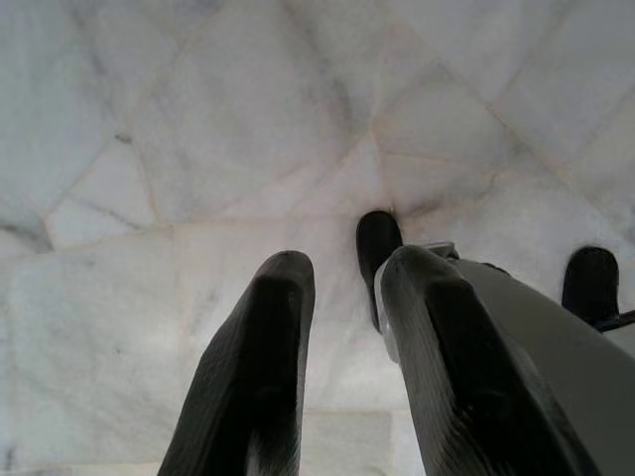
The depth of the spot at pixel (55, 173) is 678 mm.
A straight line from the spot at pixel (55, 173) to the spot at pixel (18, 332) would be 288 mm long.
From the lens, the spot at pixel (459, 72) is about 620 mm away.
